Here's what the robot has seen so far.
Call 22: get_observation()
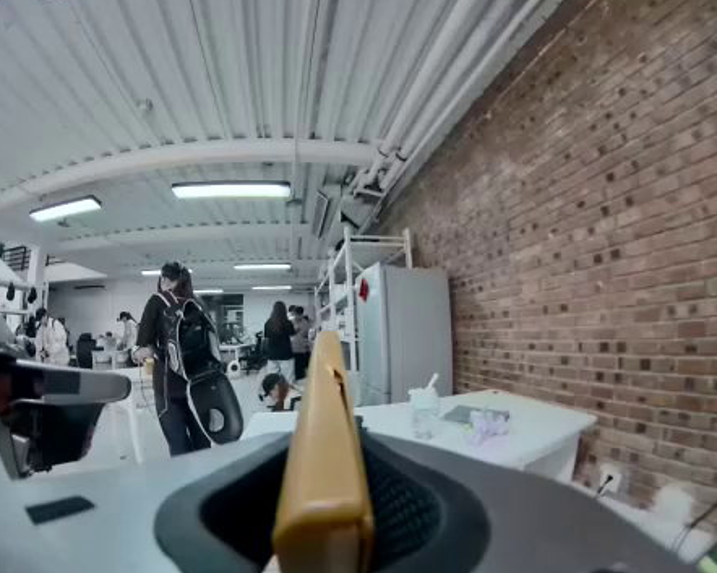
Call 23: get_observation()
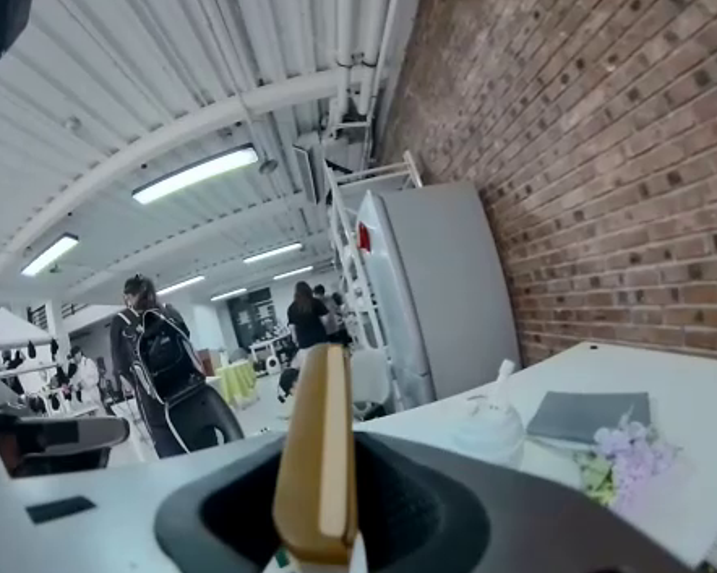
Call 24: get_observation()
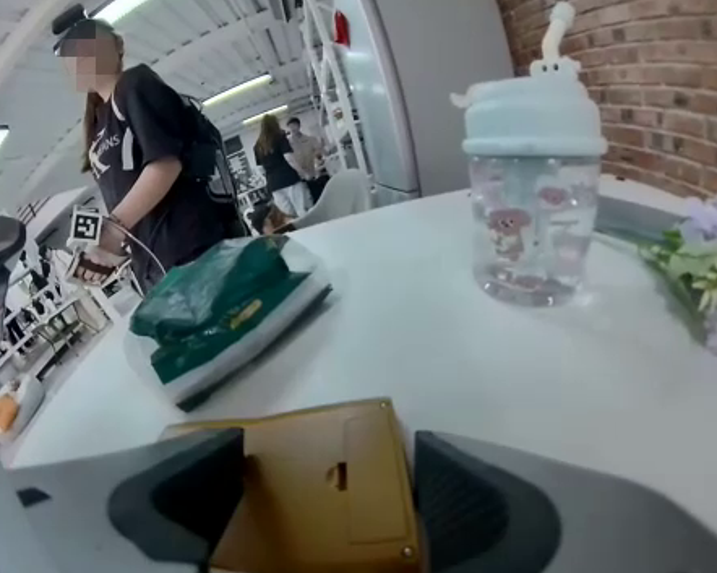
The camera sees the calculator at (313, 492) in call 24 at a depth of 0.2 feet.
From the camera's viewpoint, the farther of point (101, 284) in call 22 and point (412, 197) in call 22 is point (101, 284) in call 22.
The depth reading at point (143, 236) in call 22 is 10.2 feet.
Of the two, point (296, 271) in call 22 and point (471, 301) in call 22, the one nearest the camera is point (471, 301) in call 22.
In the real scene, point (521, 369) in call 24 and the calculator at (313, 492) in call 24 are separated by 0.4 feet, point to point.
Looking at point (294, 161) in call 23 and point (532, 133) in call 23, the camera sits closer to point (532, 133) in call 23.
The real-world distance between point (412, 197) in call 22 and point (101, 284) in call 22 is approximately 18.1 feet.
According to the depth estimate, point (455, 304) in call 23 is 3.5 feet from the camera.
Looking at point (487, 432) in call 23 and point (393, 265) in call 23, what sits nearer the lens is point (487, 432) in call 23.
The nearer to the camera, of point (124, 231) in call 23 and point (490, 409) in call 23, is point (490, 409) in call 23.
